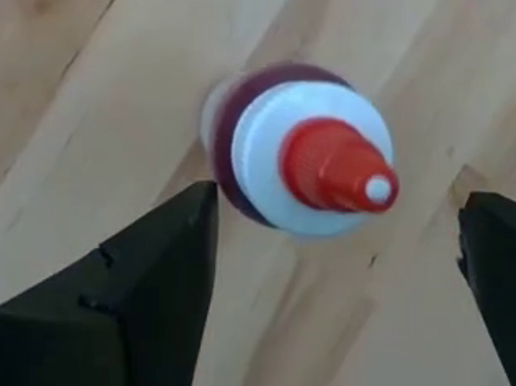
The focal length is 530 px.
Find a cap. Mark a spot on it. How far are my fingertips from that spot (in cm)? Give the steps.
Where the fingertips would meet: at (346, 210), depth ≈ 11.0 cm
Cap: at (337, 174), depth ≈ 7.8 cm
Forward = object depth − fingertip depth = 7.8 − 11.0 = -3.2 cm
Right of the fingertips ≈ -0.4 cm
Down from the fingertips ≈ -1.1 cm
Total distance = √(forward² + right² + down²) = √((-3.2)² + (-0.4)² + (-1.1)²) = 3.4 cm
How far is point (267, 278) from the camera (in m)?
0.192
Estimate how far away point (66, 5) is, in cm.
16.7
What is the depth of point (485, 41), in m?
0.202
